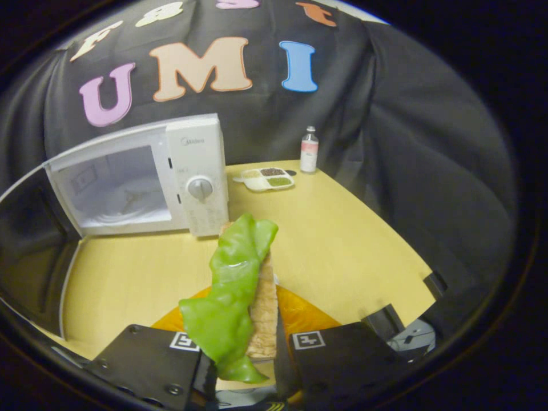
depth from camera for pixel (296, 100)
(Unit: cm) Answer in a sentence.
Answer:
The distance from the camera to pixel (296, 100) is 61.5 centimetres.
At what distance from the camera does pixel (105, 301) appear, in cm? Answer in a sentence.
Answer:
From the viewpoint of this photo, pixel (105, 301) is 17.3 centimetres away.
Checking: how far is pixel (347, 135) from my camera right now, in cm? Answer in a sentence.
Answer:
In this image, the depth of pixel (347, 135) is roughly 79.1 centimetres.
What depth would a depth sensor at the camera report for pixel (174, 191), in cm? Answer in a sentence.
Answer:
From where the picture was taken, pixel (174, 191) is about 31.0 centimetres away.
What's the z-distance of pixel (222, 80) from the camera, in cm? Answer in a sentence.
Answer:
From the look of it, pixel (222, 80) is 48.1 centimetres from the camera.
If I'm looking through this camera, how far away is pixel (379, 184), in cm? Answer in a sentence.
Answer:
Seen from the camera, pixel (379, 184) lies at a depth of 85.2 centimetres.
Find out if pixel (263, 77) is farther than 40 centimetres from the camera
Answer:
Yes
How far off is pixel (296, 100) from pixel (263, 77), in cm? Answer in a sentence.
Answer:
A string stretched from pixel (263, 77) to pixel (296, 100) would measure 17.0 centimetres.
